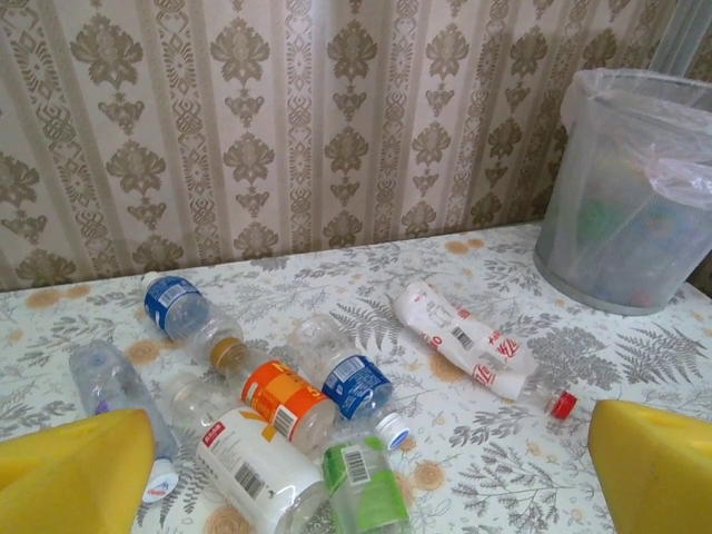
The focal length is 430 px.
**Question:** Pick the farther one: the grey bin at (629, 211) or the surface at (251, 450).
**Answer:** The grey bin at (629, 211), by depth.

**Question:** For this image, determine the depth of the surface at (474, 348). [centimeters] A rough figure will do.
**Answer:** I'd estimate 53 centimeters.

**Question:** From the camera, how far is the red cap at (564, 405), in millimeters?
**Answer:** I'd estimate 468 millimeters.

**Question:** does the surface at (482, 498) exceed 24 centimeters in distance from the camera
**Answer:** Yep

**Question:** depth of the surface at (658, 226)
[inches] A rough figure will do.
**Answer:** Roughly 21 inches.

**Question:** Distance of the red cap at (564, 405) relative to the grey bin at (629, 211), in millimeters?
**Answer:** Roughly 257 millimeters in a straight line.

